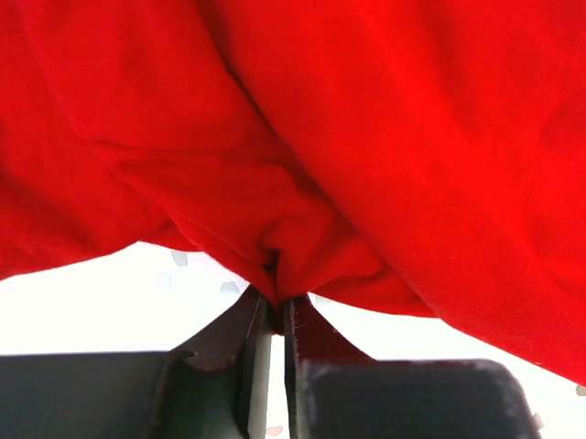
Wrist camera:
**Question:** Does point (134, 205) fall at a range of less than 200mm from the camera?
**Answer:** Yes.

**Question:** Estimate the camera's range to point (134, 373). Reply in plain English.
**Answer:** Around 32mm.

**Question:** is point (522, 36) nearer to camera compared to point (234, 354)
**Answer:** No.

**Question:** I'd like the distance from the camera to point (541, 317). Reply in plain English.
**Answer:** 121mm.

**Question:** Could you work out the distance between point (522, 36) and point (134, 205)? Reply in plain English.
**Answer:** My estimate is 127mm.

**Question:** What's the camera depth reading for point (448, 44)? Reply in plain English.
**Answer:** Its depth is about 94mm.

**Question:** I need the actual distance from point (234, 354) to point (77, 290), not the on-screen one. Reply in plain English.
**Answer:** It comes to 120mm.

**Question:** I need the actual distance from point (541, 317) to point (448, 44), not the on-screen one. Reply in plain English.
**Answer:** The distance is about 95mm.

